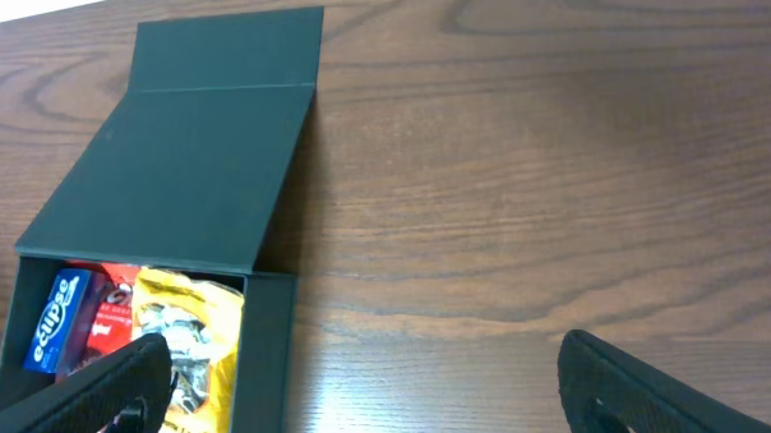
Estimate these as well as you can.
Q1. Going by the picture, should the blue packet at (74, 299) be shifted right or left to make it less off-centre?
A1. Right.

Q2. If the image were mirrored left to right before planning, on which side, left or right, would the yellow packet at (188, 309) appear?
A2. Right.

